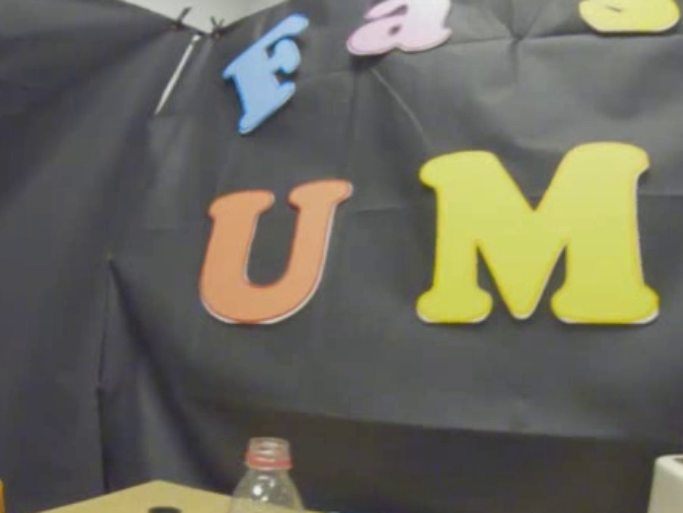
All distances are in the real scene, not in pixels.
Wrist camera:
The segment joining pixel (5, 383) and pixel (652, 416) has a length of 103 centimetres.
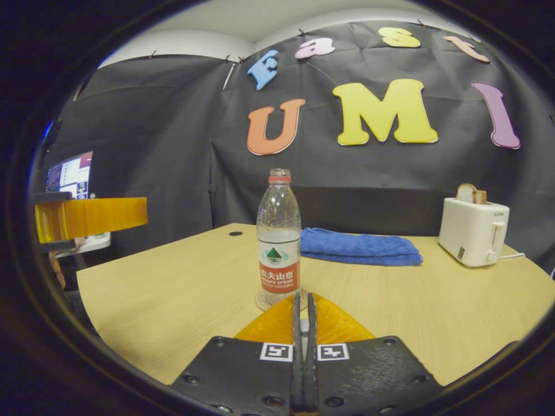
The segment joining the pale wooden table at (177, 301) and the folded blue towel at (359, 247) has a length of 41 centimetres.
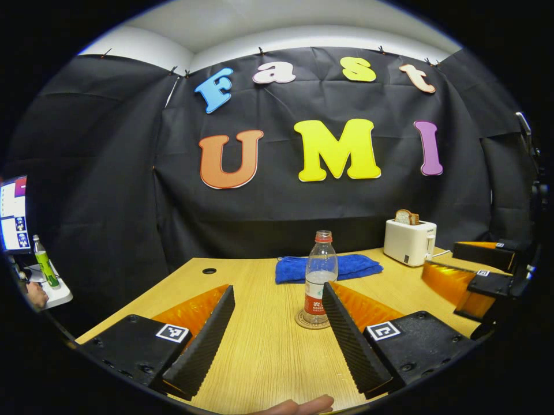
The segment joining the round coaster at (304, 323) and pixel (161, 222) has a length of 72 centimetres.
